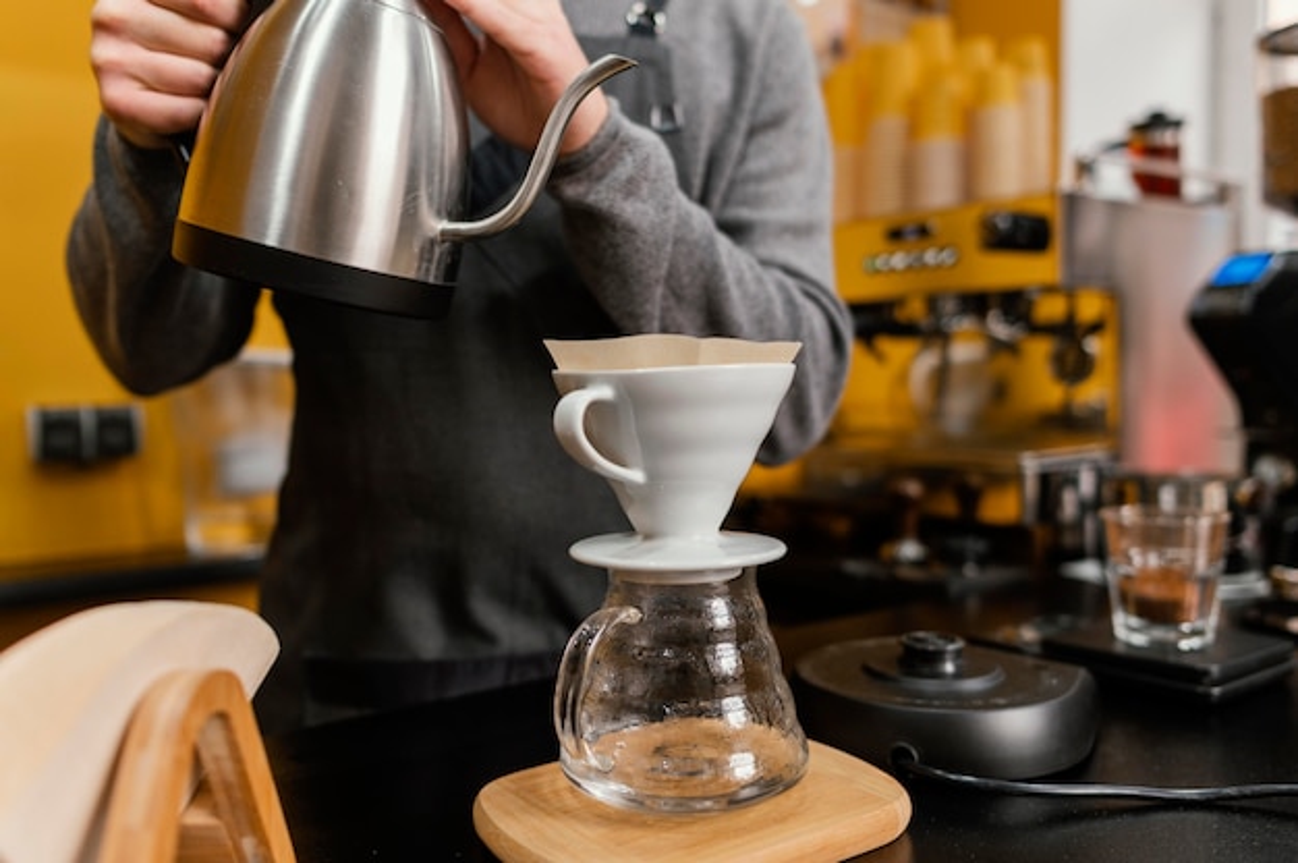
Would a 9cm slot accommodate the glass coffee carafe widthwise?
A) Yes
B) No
B) No
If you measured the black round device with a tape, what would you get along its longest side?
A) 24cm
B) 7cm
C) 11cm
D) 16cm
D) 16cm
